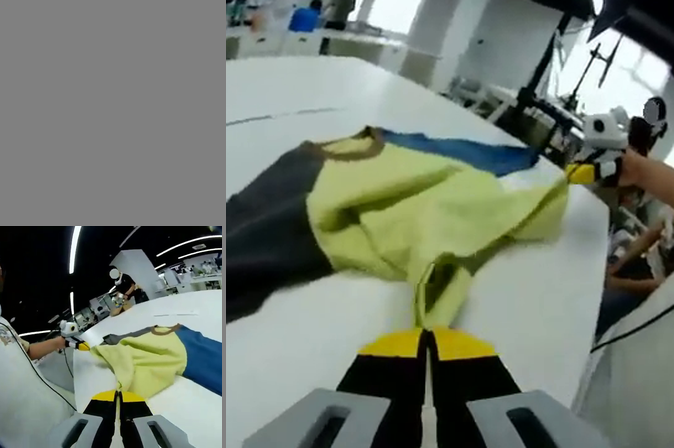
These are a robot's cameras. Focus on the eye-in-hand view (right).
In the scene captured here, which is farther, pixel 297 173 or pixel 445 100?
pixel 445 100

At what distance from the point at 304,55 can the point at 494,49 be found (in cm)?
343.1

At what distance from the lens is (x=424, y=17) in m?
3.366

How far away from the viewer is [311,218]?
0.666 feet

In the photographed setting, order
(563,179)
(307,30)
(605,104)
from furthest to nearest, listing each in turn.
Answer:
(605,104)
(307,30)
(563,179)

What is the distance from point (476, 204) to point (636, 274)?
102.0cm

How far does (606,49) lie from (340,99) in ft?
14.025

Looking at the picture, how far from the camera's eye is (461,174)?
379 millimetres

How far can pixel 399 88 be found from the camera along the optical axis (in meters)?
0.731

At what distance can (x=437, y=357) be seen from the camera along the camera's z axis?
0.293ft

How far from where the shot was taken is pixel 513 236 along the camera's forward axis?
1.095 ft

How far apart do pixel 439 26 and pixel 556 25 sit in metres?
1.990

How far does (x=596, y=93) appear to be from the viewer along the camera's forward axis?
333.7cm

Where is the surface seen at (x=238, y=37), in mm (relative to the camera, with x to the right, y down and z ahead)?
(-1589, -1451, 1121)

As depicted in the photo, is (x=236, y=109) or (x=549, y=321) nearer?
(x=549, y=321)

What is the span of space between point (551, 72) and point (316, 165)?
2.690ft

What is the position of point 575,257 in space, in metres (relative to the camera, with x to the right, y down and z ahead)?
(0.193, 0.050, 0.369)

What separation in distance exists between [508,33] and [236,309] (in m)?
5.047

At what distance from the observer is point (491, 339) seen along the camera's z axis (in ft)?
0.689

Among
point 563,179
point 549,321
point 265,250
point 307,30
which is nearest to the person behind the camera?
point 265,250

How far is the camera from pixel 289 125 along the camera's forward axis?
34.0cm

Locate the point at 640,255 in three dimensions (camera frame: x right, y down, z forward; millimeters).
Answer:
(864, 145, 953)

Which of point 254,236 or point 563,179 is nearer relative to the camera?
point 254,236
